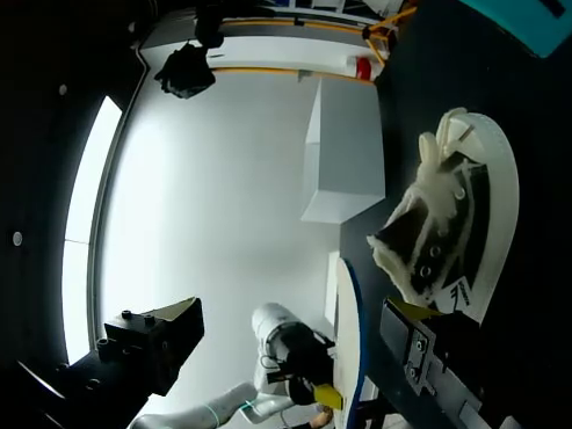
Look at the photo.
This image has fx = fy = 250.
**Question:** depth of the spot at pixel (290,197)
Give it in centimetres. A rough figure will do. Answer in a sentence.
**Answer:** The camera depth at the spot at pixel (290,197) is 173 cm.

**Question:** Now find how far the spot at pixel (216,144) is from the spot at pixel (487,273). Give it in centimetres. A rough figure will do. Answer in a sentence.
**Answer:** The spot at pixel (216,144) lies at a distance from the spot at pixel (487,273) of about 190 cm.

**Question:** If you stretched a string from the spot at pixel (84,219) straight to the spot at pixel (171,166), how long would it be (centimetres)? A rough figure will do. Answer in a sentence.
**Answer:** Measured point to point, the spot at pixel (84,219) and the spot at pixel (171,166) are 85 cm apart.

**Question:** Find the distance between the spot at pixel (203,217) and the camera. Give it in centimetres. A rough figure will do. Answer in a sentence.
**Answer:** From where the picture was taken, the spot at pixel (203,217) is about 170 cm away.

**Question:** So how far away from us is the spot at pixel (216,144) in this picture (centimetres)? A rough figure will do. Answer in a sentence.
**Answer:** Judging by eye, the spot at pixel (216,144) is 181 cm from the camera.

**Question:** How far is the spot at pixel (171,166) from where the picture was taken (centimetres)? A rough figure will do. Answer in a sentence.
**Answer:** The spot at pixel (171,166) appears at a camera distance of 178 cm.

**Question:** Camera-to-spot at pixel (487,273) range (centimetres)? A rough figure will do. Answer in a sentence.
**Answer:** The estimated depth of the spot at pixel (487,273) from the camera is 15 cm.

